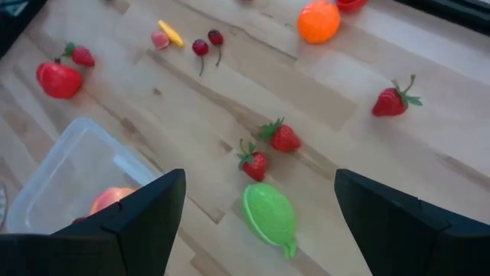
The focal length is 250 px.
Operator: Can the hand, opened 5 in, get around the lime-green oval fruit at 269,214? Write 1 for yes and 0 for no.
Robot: 1
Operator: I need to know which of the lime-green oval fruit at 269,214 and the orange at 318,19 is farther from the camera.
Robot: The orange.
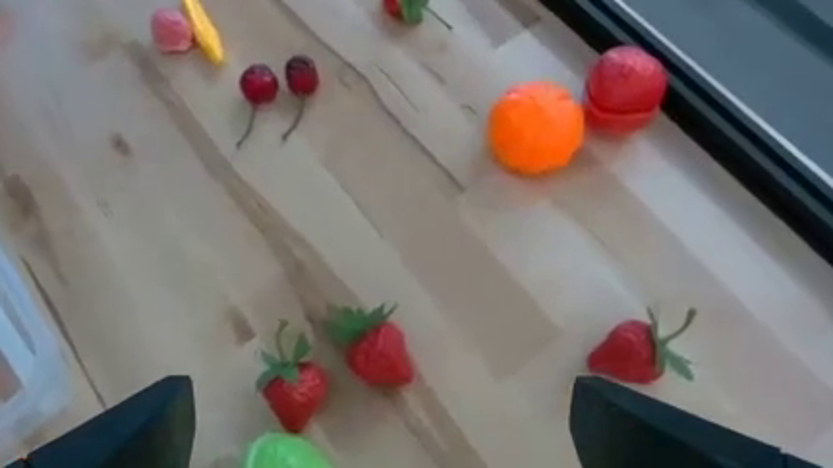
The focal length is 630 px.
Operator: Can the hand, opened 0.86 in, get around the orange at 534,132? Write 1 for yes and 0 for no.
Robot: 0
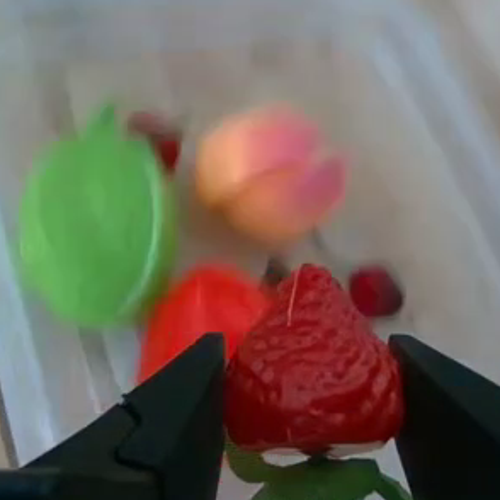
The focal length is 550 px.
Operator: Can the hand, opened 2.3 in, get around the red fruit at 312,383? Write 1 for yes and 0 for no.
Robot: 1
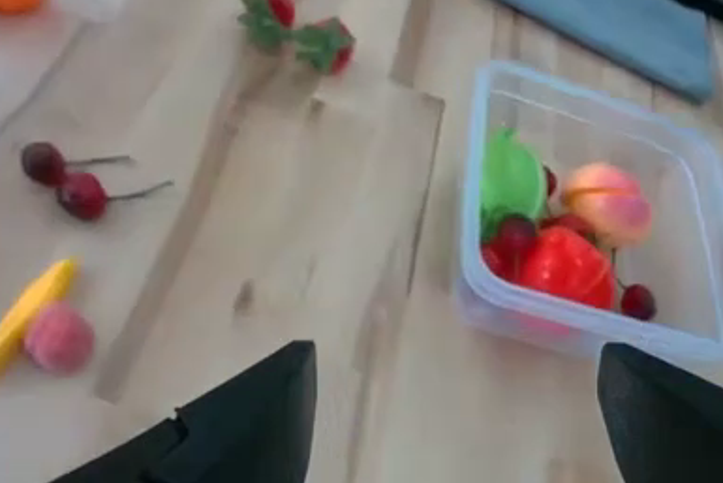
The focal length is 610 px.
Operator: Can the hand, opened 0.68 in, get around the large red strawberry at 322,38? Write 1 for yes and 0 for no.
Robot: 0
